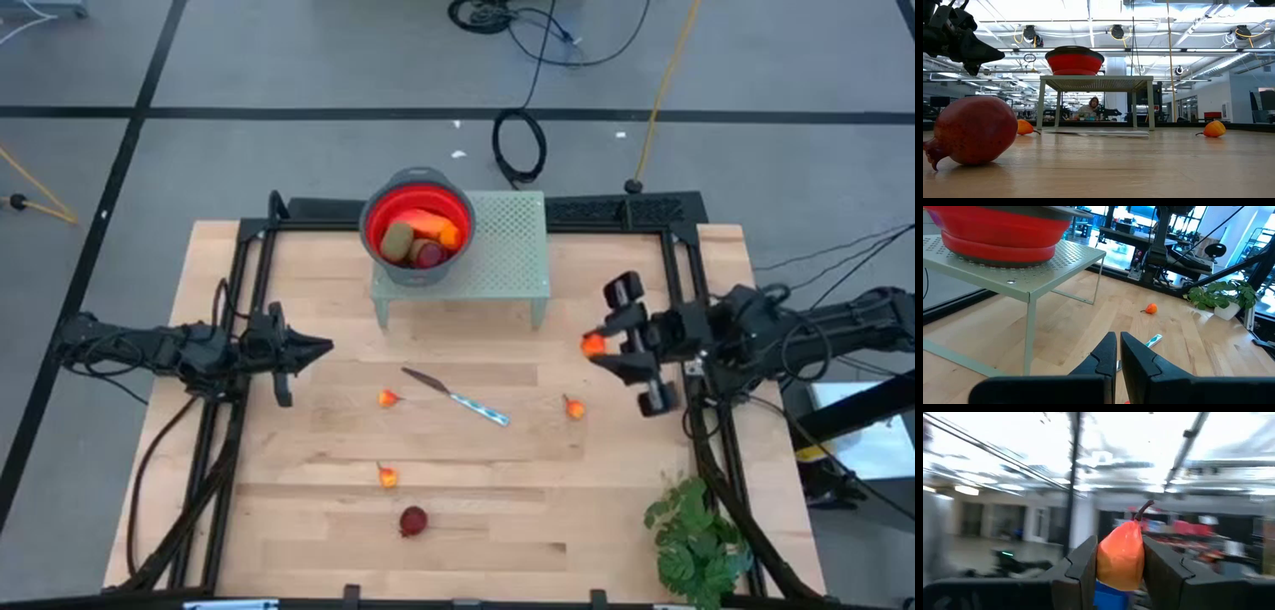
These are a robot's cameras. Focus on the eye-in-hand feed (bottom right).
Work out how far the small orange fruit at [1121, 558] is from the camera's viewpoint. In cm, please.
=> 8.9 cm
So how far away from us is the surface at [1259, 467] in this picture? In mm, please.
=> 3512 mm
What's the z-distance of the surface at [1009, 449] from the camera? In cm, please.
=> 364.4 cm
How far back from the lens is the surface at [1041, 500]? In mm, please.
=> 5135 mm
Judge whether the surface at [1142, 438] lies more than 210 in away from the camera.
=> no
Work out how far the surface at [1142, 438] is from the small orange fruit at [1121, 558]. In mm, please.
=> 3257 mm
